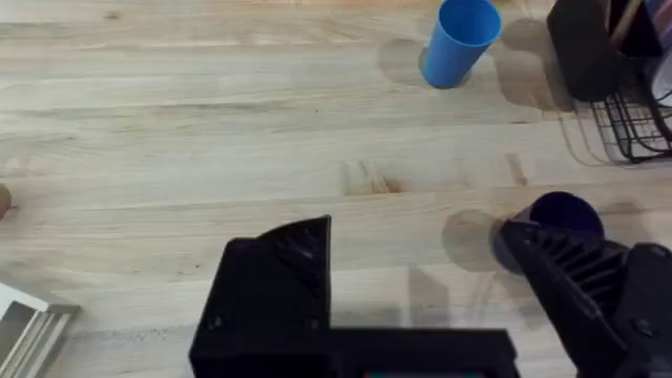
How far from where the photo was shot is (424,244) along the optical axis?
0.465 m

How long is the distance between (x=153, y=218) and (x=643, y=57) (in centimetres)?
59.7

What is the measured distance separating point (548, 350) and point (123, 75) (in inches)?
24.89

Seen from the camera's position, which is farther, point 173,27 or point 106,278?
point 173,27

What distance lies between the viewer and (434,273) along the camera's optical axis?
1.493 ft

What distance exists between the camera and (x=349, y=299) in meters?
0.441

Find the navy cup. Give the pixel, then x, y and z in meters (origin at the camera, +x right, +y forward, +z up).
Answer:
[562,212], at (0.228, 0.381, -0.020)

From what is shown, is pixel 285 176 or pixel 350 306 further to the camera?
pixel 285 176

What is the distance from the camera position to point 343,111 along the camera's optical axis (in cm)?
51.5

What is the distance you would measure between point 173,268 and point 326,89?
299mm

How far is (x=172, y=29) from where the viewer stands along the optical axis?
0.541 meters

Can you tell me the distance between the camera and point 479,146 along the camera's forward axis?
0.510 meters

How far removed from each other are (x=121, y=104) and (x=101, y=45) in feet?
0.328

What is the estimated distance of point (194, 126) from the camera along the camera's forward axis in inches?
19.57

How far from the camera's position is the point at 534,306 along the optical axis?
0.450m

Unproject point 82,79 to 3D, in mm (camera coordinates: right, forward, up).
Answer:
(-334, 510, 151)

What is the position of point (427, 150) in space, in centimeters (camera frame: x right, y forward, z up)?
(12.5, 50.4, 5.6)
